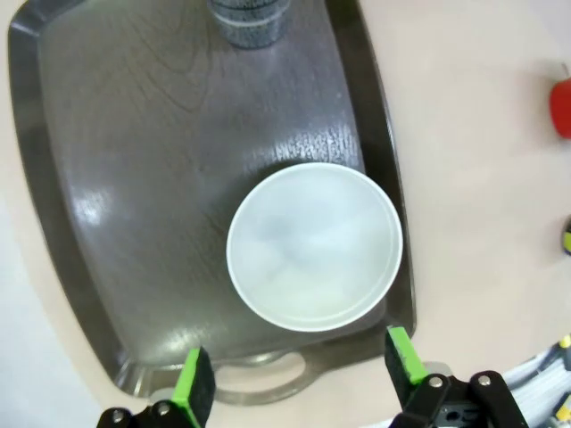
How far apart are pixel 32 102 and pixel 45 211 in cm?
9.2

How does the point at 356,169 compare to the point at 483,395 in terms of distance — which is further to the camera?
the point at 356,169

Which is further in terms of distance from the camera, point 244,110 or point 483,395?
point 244,110

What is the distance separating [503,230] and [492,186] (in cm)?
5.6

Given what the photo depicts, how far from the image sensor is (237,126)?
225mm

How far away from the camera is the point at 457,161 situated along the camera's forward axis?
263mm

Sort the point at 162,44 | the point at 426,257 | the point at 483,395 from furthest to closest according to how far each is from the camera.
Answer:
the point at 426,257 > the point at 162,44 > the point at 483,395

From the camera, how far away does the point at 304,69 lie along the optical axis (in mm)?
221

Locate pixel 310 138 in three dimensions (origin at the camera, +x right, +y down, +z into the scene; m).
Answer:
(0.024, -0.062, 0.236)

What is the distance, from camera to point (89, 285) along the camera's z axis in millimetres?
239

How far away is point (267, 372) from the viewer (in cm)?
29.0

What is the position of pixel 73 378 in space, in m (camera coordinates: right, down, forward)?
(-0.217, 0.167, 0.266)

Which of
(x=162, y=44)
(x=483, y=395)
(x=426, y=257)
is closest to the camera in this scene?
(x=483, y=395)

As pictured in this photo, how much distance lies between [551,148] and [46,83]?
51.6 cm

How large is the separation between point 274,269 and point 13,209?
0.771 ft

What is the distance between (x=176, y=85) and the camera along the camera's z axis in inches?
8.27

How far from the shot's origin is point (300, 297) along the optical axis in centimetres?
25.0

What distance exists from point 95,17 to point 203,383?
10.06 inches

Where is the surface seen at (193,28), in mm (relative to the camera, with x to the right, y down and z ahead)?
(-62, -139, 200)

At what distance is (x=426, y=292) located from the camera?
29.5cm

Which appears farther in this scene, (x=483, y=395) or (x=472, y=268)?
(x=472, y=268)

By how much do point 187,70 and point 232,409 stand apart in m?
0.32

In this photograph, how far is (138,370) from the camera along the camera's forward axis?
262mm
